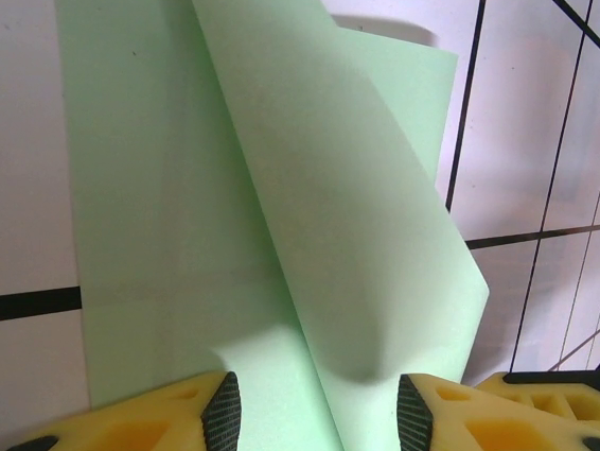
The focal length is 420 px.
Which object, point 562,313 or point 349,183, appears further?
point 562,313

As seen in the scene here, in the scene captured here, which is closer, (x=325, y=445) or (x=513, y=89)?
(x=325, y=445)

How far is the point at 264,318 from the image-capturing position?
3.84 inches

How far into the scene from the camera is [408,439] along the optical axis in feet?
0.28

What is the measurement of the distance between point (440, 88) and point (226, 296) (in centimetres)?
8.9

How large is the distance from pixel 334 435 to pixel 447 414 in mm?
67

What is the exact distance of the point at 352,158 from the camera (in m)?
0.10

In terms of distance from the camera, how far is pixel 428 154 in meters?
0.13

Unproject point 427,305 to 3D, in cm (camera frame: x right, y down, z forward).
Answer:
(3.8, 2.4, 12.2)

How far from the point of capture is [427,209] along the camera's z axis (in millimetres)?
117

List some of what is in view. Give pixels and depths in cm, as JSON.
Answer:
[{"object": "mint-green paper", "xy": [240, 247], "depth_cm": 8.9}]

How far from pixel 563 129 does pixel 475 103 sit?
0.09m

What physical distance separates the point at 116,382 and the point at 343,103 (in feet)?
0.24

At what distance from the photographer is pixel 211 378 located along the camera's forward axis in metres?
0.09

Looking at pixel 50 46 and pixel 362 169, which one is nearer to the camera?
pixel 50 46

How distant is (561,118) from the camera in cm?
19.8

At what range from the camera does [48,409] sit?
7.0 cm

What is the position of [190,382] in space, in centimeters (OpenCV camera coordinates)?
(-2.2, 3.1, 8.3)
